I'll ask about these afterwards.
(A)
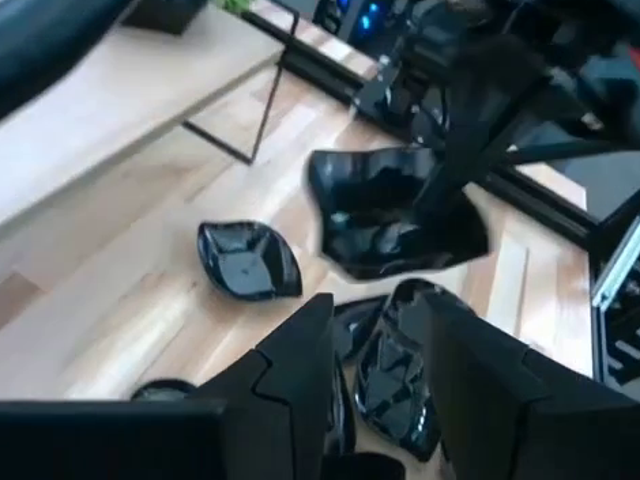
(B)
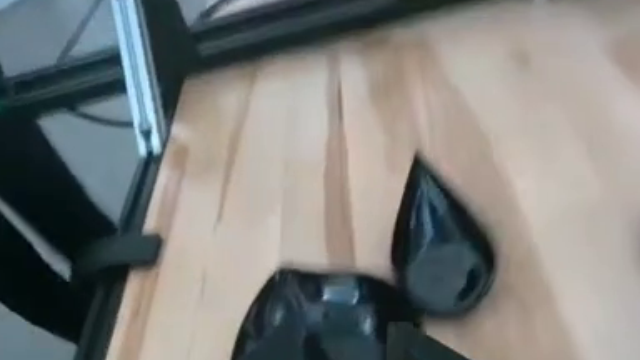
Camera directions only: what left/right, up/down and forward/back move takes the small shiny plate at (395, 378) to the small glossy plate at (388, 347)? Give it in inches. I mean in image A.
left: 0.1, up: 0.8, forward: 0.8
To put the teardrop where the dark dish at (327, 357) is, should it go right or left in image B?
left
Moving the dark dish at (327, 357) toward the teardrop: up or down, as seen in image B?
up
